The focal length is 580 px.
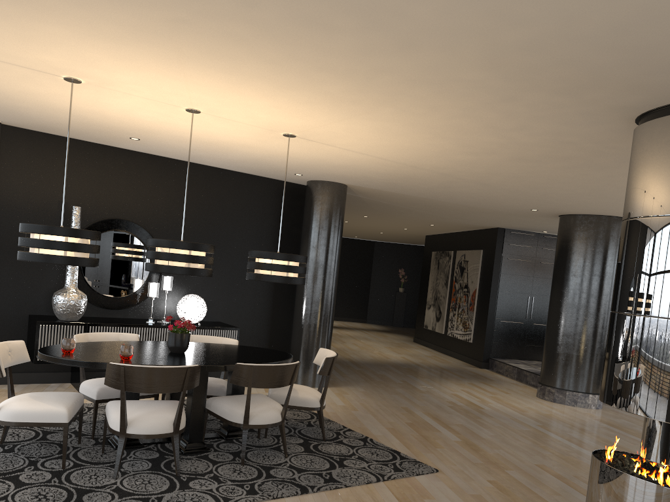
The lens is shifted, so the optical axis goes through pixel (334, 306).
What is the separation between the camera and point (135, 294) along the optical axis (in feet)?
22.6

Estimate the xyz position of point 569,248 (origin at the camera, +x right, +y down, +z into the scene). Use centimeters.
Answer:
(338, -83, 832)

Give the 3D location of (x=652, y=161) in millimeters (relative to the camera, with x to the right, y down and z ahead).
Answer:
(1907, -868, 3467)

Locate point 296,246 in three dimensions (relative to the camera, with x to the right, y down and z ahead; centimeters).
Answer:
(-55, -85, 811)

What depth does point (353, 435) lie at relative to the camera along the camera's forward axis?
18.3ft

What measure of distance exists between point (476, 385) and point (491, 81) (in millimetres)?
6571

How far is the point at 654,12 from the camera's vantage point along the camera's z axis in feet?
7.69

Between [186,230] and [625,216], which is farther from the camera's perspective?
[186,230]

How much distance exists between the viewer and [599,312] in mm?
8135

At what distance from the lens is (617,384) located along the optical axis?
359 cm

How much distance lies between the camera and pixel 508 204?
796 cm

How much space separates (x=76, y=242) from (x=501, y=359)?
8.76 m

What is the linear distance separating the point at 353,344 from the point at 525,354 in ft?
12.0

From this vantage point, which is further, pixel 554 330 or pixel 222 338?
pixel 554 330

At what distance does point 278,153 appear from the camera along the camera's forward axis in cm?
603

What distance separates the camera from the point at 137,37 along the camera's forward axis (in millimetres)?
3194

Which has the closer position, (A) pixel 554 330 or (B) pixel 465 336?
(A) pixel 554 330

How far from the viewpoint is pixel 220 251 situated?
747cm

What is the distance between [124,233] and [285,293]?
7.60 feet

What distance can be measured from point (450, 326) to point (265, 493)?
30.4 feet

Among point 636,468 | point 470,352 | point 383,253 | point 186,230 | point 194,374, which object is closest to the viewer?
point 636,468

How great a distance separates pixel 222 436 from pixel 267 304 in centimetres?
314

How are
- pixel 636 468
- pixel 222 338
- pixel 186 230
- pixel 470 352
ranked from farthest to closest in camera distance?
pixel 470 352, pixel 186 230, pixel 222 338, pixel 636 468
